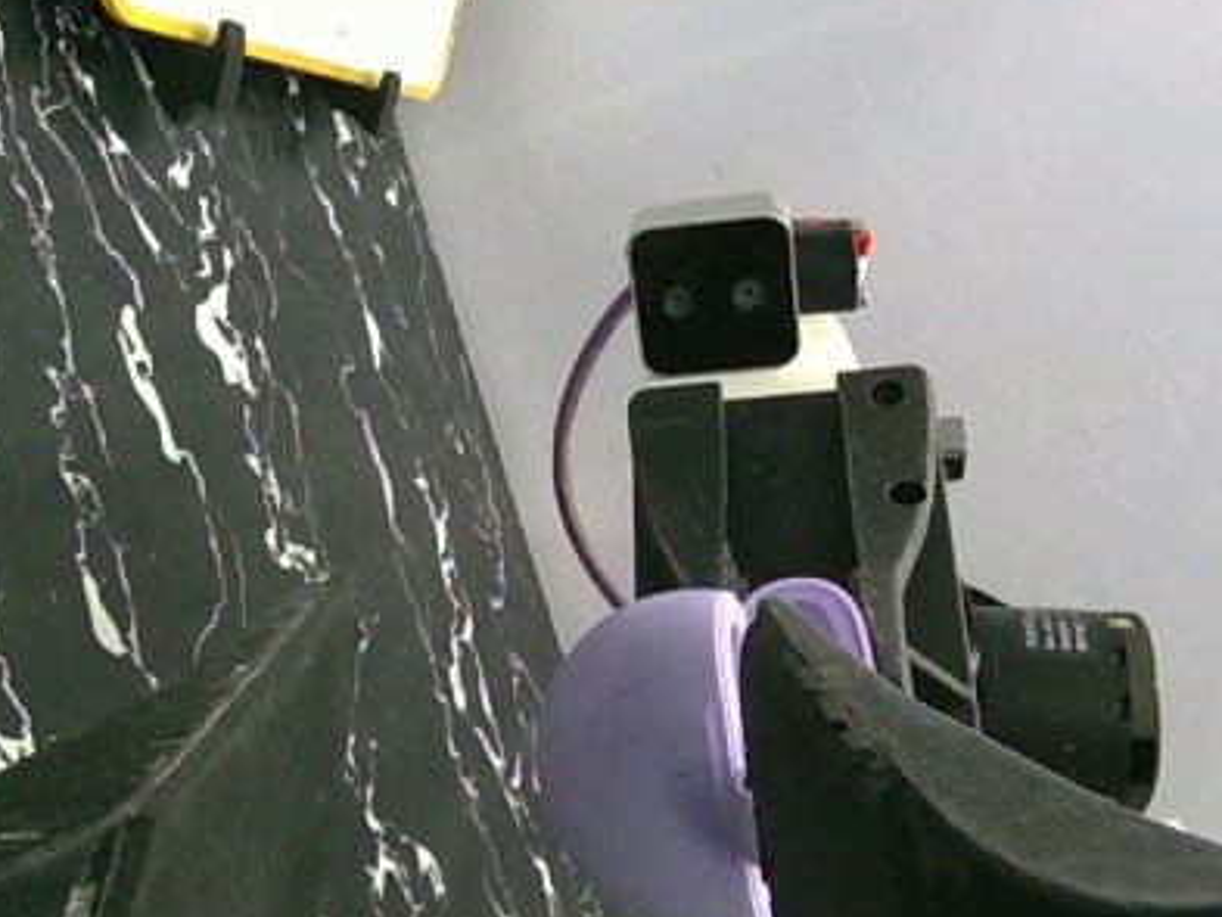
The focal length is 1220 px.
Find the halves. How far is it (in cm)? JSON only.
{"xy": [657, 769], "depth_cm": 16.7}
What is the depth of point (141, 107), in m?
0.427
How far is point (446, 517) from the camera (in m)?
0.584
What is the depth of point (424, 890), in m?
0.471
